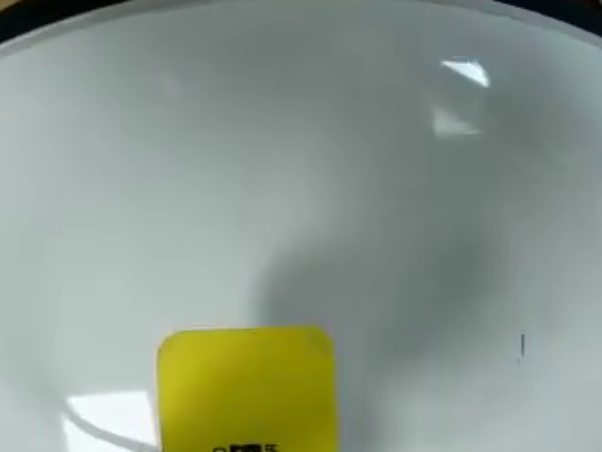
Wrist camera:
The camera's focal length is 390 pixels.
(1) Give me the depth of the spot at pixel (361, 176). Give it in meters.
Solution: It's roughly 0.202 m from the lens.
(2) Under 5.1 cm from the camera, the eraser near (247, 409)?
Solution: No
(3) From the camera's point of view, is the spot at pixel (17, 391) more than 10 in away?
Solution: No
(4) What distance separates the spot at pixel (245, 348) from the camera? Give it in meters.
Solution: The depth is 0.095 m.
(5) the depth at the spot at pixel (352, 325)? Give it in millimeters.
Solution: It's roughly 185 mm from the lens.
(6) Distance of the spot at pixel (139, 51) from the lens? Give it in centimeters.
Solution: About 20.8 cm.
